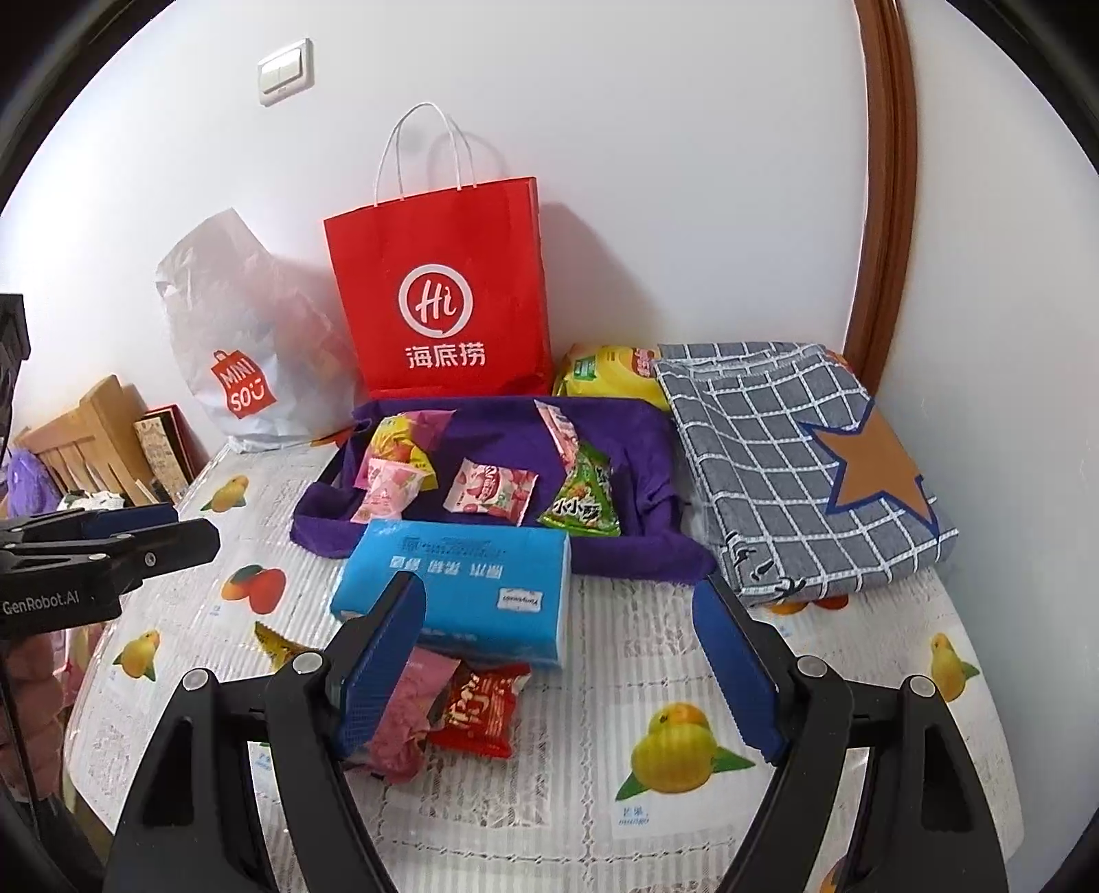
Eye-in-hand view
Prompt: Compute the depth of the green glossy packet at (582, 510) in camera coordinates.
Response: 33.9 centimeters

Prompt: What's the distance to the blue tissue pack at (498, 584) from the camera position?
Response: 25.2 centimeters

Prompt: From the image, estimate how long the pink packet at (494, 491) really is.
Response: 7.4 centimeters

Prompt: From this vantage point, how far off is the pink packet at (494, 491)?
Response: 37.5 centimeters

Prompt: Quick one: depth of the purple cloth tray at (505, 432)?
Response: 47.2 centimeters

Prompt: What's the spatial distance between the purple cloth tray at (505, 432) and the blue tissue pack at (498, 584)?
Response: 24.8 centimeters

